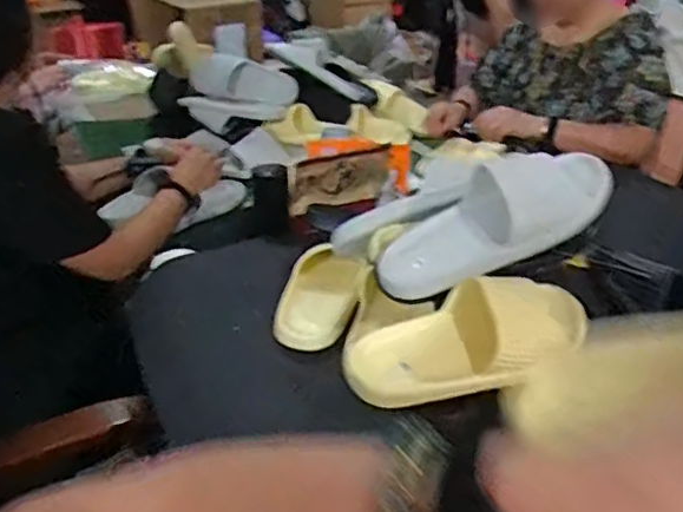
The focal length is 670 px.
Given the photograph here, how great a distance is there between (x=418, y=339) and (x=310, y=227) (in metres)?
0.426

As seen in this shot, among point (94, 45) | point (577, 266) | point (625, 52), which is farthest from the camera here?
point (94, 45)

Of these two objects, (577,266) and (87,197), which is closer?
(577,266)

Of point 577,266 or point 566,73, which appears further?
point 566,73

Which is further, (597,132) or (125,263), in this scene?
(597,132)

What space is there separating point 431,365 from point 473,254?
0.125 m

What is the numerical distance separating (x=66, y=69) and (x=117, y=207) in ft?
2.752

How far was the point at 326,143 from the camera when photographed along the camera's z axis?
3.695 feet

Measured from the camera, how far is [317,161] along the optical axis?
1062 millimetres

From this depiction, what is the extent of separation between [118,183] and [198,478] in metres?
1.297

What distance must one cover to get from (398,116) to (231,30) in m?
0.771

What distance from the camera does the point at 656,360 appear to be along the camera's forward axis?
32.6 cm

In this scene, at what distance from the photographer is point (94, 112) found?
1952 mm

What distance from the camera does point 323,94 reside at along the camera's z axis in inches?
67.28

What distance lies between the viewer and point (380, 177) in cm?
112.8

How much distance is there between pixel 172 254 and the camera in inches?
40.86

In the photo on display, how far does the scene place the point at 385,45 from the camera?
8.956 ft

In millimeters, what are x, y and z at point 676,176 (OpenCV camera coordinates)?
(824, -196, 1621)

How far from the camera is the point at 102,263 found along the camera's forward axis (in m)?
1.176

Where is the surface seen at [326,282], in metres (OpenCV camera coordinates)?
(-0.021, 0.036, 0.911)

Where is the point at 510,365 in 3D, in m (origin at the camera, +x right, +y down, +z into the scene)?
(0.169, 0.109, 0.663)

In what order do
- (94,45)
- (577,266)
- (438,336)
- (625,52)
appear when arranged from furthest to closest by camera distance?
(94,45), (625,52), (577,266), (438,336)

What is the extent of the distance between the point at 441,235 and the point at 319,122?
36.09 inches
